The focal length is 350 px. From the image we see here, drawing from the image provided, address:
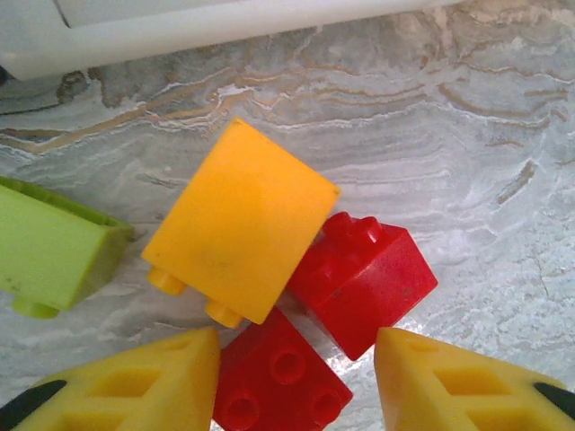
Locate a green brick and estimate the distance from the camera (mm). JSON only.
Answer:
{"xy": [49, 251], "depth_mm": 72}

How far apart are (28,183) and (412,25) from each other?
0.136 metres

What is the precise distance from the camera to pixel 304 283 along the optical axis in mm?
93

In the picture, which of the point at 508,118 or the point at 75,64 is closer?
the point at 75,64

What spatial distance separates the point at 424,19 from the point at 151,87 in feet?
0.331

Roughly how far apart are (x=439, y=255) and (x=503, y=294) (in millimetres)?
33

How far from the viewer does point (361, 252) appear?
94 mm

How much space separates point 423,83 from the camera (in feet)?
0.424

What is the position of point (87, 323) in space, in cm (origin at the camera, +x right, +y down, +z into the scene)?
(-5.9, 3.1, 10.2)

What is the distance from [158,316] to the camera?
0.106m

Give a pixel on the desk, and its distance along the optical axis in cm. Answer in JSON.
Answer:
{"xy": [467, 116], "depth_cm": 13.4}

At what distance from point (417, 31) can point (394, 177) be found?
55 millimetres

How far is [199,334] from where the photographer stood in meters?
0.084

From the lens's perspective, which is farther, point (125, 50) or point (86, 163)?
point (86, 163)

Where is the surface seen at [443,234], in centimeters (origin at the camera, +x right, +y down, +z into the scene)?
(5.6, 0.7, 13.1)

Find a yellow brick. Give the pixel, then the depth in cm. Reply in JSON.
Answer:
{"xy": [241, 220], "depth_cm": 8.0}

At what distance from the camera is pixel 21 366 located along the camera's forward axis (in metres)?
0.098

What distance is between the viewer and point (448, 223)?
0.131 meters

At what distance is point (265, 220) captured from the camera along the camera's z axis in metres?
0.081

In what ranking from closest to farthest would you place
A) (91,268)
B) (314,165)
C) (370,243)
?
1. (91,268)
2. (370,243)
3. (314,165)
